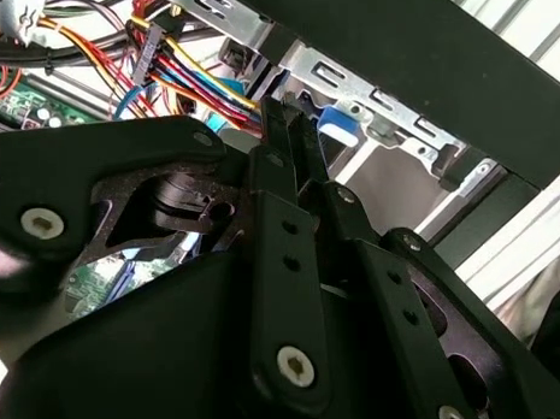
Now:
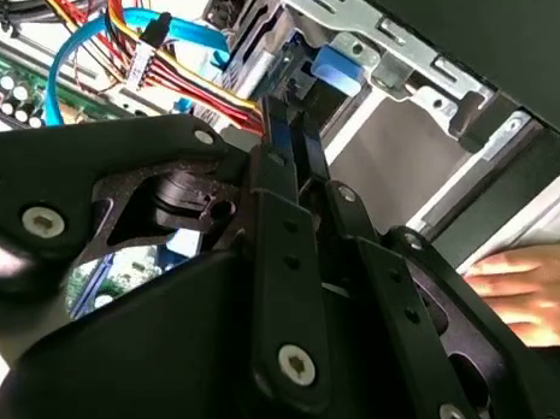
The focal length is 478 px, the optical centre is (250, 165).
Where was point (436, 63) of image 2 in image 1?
[419, 122]
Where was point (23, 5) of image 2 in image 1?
[63, 52]
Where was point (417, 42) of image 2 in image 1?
[403, 108]
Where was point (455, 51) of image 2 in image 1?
[434, 115]
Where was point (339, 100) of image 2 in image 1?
[340, 148]
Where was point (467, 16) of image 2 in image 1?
[442, 89]
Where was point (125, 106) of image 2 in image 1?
hidden
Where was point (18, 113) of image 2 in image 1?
hidden
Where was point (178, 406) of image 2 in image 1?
on the gripper
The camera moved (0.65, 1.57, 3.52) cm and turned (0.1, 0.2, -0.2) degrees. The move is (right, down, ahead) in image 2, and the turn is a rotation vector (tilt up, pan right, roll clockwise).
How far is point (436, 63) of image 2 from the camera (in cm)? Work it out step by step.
In image 1: (419, 122)
Lens distortion: small
With the camera's turn undone = (419, 122) rotated by (-0.1, -0.2, 0.2) degrees = (417, 123)
Parallax in y = 123 - 63 = 60 px
Pixels from centre = 123 - 165 = -42 px
Depth = (focal length · move down - pixels from centre · move ahead) / parallax = (478 · 1.57 - (-42) · 3.52) / 60 = (750.46 - (-147.84)) / 60 = 898.3 / 60 = 15.0 cm
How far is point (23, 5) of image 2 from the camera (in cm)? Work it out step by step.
In image 1: (63, 52)
Lens distortion: small
With the camera's turn undone = (63, 52) rotated by (-0.1, -0.2, 0.2) degrees = (62, 52)
Parallax in y = 52 - 5 = 47 px
Pixels from centre = 52 - 165 = -113 px
Depth = (focal length · move down - pixels from centre · move ahead) / parallax = (478 · 1.57 - (-113) · 3.52) / 47 = (750.46 - (-397.76)) / 47 = 1148.22 / 47 = 24.4 cm
